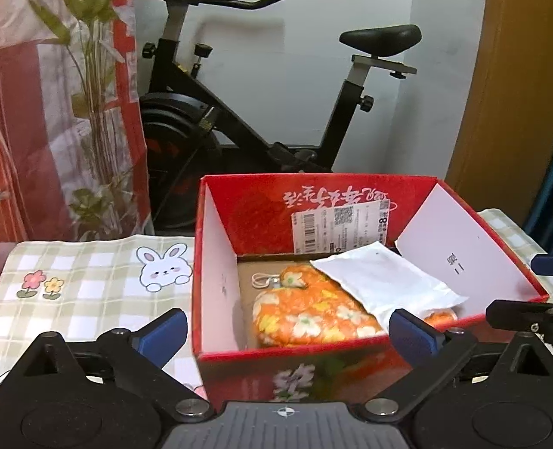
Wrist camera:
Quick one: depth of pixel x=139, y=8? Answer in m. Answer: around 0.880 meters
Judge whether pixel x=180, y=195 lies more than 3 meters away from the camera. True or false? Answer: false
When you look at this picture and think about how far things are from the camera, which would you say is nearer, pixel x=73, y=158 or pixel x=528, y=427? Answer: pixel x=528, y=427
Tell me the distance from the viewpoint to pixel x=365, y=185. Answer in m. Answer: around 0.380 meters
